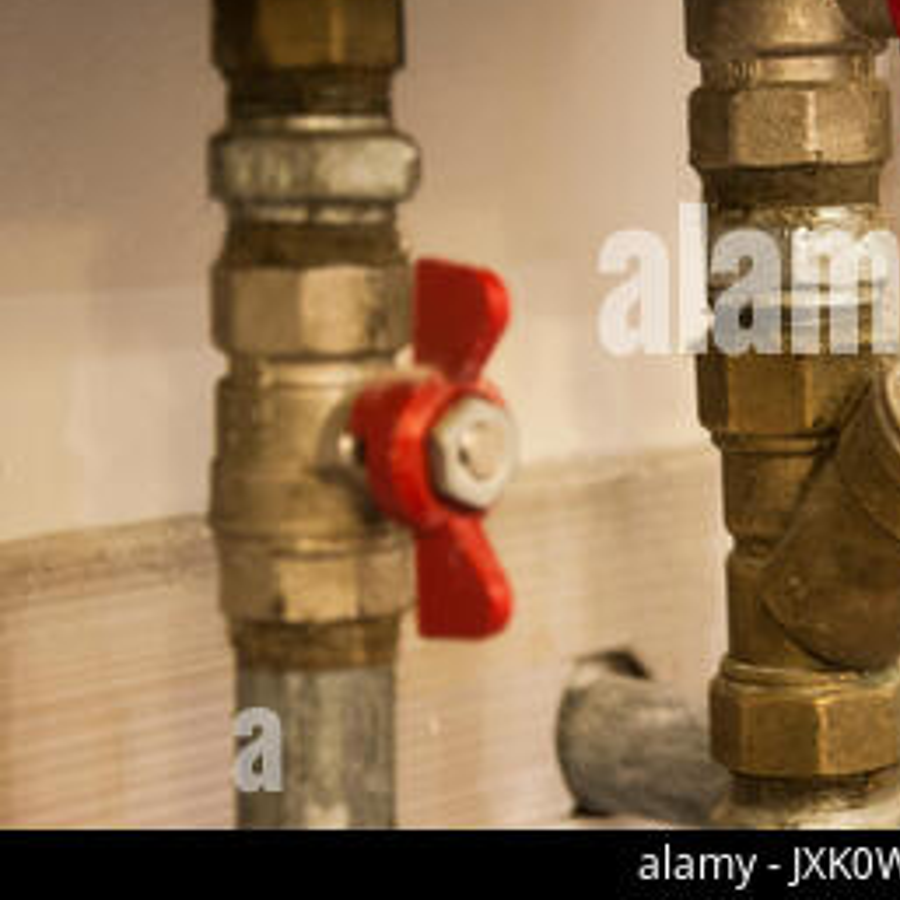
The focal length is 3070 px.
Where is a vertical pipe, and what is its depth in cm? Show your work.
Position in the image: (327, 747)
Edges: (327, 828), (330, 670)
Apparent span = √((330 − 327)² + (828 − 670)²) = 158 px
Actual span ≈ 2.1 cm
Depth = focal length × actual span / apparent span = 3070 × 2.1 / 158 = 40.8 cm
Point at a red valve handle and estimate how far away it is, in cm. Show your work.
Position in the image: (404, 450)
Edges: (435, 260), (442, 635)
Apparent span = √((442 − 435)² + (635 − 260)²) = 375 px
Actual span ≈ 5.0 cm
Depth = focal length × actual span / apparent span = 3070 × 5.0 / 375 = 40.9 cm
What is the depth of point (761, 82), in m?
0.41
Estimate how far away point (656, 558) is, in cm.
57.3
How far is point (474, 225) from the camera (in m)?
0.53
